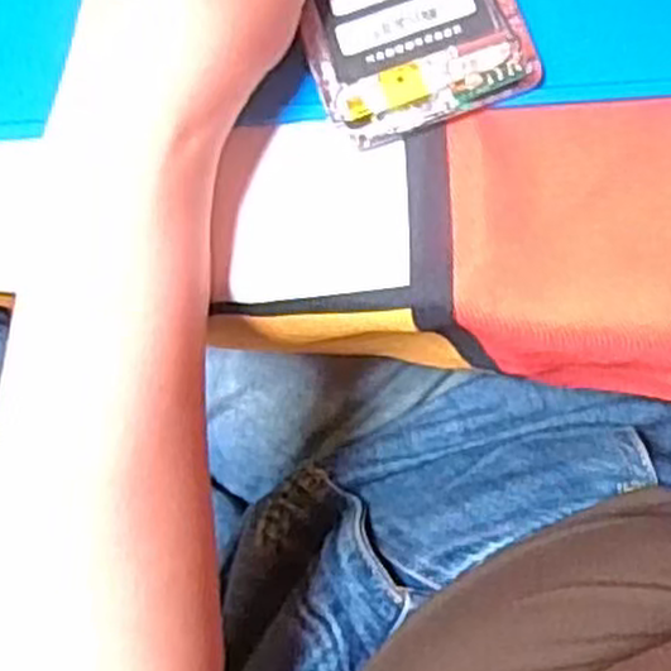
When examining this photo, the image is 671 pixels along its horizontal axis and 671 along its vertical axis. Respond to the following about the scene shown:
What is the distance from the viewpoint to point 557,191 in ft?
0.974

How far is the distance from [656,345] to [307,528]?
0.197 meters

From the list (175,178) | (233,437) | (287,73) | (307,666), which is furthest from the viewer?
(233,437)

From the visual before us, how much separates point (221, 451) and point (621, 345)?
0.879 ft

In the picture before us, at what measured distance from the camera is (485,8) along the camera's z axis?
0.994 ft

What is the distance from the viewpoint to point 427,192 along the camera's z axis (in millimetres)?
307

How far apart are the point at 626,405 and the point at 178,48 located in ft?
0.897

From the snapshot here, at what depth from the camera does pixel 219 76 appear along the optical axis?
11.12 inches

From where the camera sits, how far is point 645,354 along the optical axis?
0.290m

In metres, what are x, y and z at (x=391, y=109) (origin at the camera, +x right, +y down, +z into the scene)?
(0.018, -0.073, 0.304)

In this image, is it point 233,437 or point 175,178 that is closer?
point 175,178

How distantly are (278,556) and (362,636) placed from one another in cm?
7.3

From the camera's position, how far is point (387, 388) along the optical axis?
46.4 cm

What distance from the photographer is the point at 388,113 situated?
0.997 ft

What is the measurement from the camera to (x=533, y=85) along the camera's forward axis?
0.299m

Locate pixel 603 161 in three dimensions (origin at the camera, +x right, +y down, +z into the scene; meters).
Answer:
(0.087, -0.057, 0.296)

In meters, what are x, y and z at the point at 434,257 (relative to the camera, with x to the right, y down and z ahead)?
(0.032, -0.026, 0.304)

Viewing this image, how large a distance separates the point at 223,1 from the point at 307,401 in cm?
24.0

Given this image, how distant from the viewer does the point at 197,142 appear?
0.284m

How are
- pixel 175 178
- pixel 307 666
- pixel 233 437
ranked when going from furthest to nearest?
pixel 233 437 → pixel 307 666 → pixel 175 178

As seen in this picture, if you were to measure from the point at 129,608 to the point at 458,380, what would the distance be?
206mm

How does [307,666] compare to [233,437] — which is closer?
[307,666]
